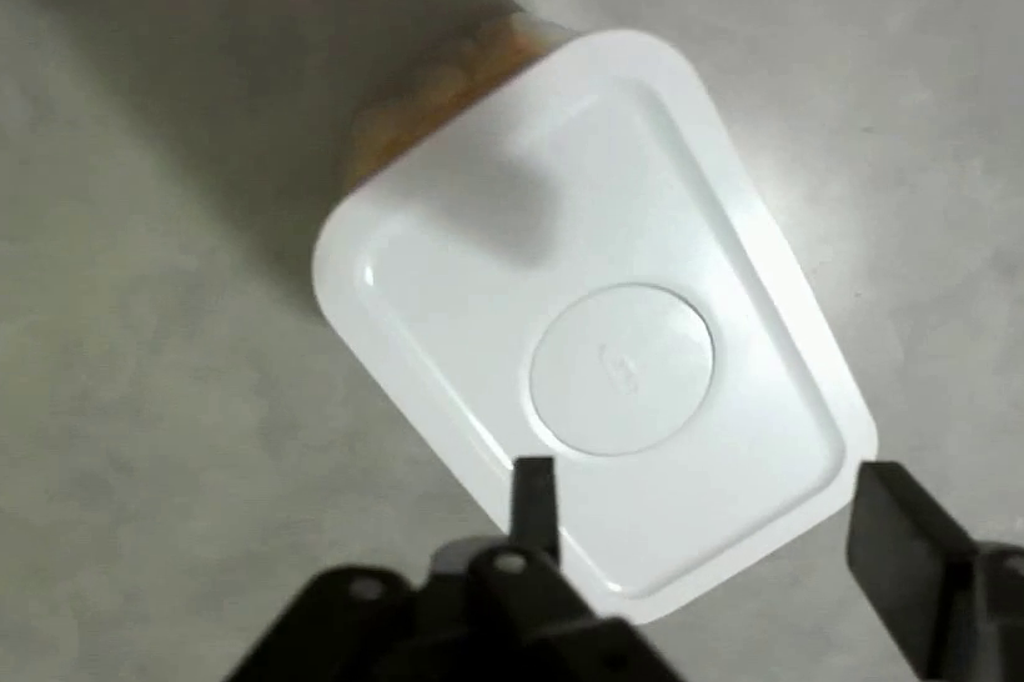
(1) How wide is the white lid from the gripper's point of view? No need to be exact.
Solution: Somewhere near 4 inches.
